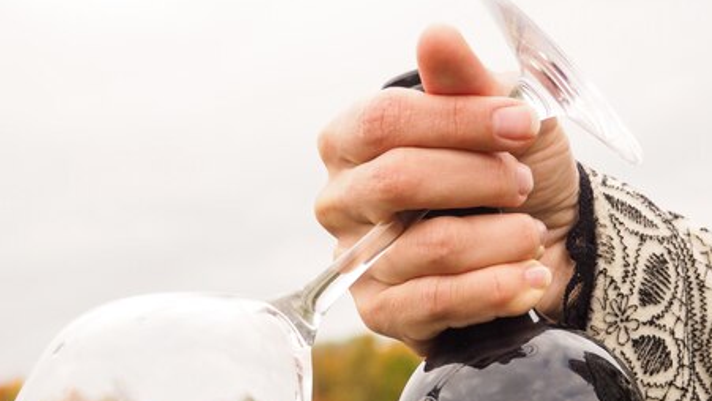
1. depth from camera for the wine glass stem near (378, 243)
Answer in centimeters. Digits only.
52.0
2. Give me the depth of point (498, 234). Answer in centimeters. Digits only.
53.0
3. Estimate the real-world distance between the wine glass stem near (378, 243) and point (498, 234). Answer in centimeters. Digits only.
4.0
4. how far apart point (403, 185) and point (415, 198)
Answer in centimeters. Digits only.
0.6
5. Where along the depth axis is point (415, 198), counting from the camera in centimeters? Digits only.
51.4
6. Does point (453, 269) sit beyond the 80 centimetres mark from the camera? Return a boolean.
false
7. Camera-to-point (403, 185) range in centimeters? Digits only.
51.4
